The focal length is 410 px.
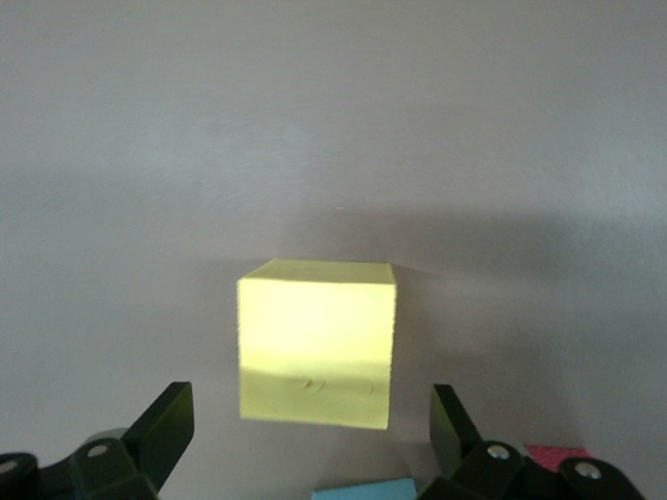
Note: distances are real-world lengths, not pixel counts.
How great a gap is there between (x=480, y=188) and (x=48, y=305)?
253 mm

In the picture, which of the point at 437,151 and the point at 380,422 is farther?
the point at 437,151

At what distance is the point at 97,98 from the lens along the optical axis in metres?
0.216

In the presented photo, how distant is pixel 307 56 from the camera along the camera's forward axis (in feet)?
0.669

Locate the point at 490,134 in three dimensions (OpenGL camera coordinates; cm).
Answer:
(7.7, 6.0, -20.1)

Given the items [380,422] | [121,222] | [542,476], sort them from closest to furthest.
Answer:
[542,476] < [380,422] < [121,222]

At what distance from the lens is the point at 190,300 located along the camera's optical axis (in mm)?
227

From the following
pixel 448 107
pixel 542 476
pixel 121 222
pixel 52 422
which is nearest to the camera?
pixel 542 476

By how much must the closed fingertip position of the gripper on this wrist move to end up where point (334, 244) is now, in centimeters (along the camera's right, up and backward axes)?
(0.9, 6.8, -5.1)

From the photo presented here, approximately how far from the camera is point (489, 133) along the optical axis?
201 mm

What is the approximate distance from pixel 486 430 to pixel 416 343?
0.063m

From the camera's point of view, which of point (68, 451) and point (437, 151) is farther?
point (68, 451)

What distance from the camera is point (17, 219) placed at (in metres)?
0.230

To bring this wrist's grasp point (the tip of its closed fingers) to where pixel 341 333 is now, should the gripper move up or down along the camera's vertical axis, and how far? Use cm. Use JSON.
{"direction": "up", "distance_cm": 3.1}

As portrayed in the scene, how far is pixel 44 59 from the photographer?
0.709 ft

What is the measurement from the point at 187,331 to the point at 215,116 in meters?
0.120

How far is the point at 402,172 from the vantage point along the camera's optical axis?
0.207m

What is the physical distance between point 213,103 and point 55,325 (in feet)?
0.525

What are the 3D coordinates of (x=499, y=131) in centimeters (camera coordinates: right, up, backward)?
(8.1, 6.1, -20.0)

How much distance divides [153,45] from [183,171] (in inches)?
2.63

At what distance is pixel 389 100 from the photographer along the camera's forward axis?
20.3 cm

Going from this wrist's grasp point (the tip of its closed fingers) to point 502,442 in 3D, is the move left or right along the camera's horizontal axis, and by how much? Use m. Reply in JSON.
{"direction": "right", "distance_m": 0.055}

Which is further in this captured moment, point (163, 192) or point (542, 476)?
point (163, 192)

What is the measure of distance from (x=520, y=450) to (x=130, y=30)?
284mm

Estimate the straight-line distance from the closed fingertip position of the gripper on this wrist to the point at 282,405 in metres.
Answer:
0.012

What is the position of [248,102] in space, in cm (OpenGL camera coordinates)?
(-4.6, 7.9, -21.0)

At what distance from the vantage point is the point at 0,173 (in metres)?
0.227
